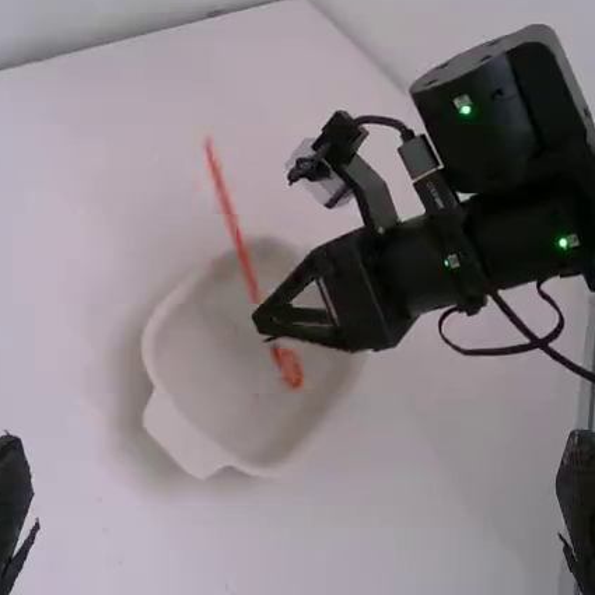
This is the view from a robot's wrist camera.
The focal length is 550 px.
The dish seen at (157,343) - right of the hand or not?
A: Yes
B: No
B
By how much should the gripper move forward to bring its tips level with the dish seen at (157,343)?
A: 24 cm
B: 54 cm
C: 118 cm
A
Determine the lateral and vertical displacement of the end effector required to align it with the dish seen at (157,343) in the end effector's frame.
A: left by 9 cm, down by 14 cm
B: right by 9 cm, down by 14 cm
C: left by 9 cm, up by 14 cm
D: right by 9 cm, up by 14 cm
A
